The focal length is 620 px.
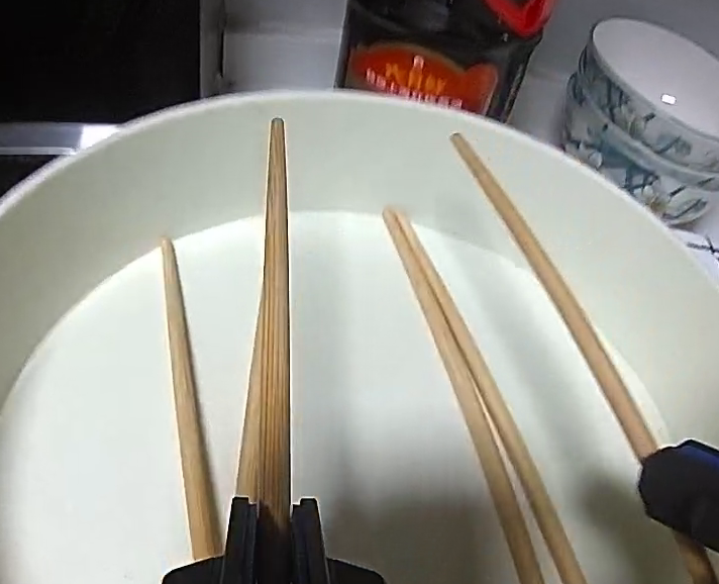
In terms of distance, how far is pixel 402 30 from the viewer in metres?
0.270

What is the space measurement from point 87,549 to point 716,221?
0.437m

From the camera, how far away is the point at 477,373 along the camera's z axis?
9.07 inches

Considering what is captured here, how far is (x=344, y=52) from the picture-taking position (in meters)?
0.302

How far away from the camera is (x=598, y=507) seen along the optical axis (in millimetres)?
206

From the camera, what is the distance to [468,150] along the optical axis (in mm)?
251

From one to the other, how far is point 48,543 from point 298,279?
0.137 meters

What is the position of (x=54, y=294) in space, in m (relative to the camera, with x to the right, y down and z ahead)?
(-0.110, -0.001, 0.206)

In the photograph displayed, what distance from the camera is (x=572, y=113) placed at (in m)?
0.339

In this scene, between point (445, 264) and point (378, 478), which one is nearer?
point (378, 478)

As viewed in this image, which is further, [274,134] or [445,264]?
[445,264]

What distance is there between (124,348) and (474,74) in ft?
0.644

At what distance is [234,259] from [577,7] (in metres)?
0.281

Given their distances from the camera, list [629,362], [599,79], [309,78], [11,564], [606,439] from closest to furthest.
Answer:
1. [11,564]
2. [606,439]
3. [629,362]
4. [599,79]
5. [309,78]

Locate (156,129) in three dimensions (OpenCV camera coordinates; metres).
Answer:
(-0.072, -0.061, 0.214)

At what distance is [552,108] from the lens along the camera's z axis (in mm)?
387

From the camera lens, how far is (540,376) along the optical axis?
24.0 centimetres

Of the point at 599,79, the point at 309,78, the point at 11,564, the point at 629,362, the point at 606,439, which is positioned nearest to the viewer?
the point at 11,564

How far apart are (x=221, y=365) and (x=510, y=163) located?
143mm

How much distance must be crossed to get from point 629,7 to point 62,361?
38.7 cm

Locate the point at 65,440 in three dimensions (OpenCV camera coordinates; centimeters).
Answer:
(-9.7, 4.8, 18.5)

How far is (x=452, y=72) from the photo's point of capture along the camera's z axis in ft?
0.903

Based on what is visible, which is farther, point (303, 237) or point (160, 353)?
point (303, 237)
